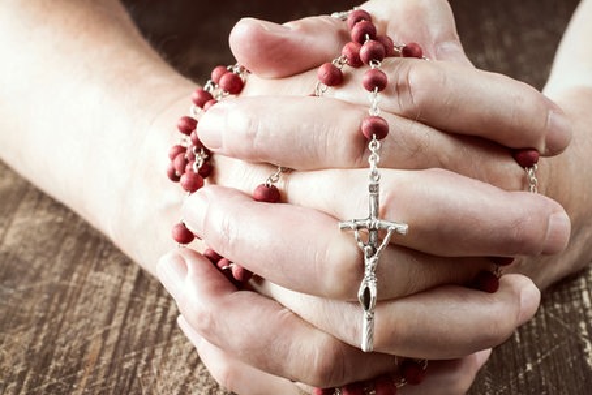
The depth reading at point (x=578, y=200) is 42.0cm.
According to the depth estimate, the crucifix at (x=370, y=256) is 32.6cm from the camera.
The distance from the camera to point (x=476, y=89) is 34.6cm.
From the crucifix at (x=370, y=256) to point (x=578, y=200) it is 11.8cm.
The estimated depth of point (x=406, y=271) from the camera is 33.6cm.
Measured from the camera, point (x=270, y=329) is 34.5cm away.
